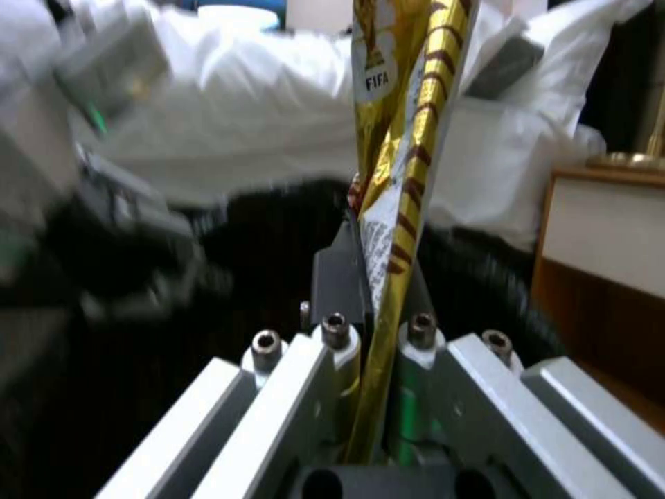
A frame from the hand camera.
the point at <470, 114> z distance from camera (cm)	67.2
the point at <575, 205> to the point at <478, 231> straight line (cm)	20.0
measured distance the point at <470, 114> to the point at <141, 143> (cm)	58.0
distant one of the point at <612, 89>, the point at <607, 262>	point at <612, 89>
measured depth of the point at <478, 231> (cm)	69.8
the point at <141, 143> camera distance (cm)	44.8
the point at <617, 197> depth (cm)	62.1
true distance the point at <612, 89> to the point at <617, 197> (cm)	34.0
